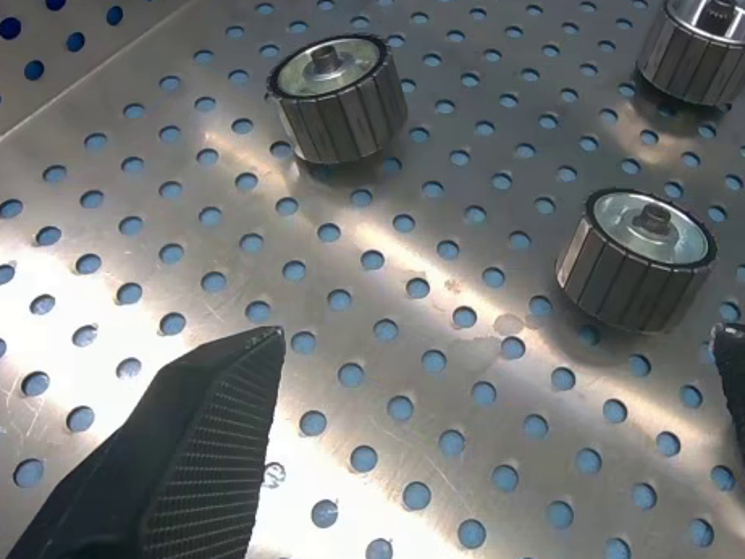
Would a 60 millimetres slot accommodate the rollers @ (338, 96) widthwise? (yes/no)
Yes.
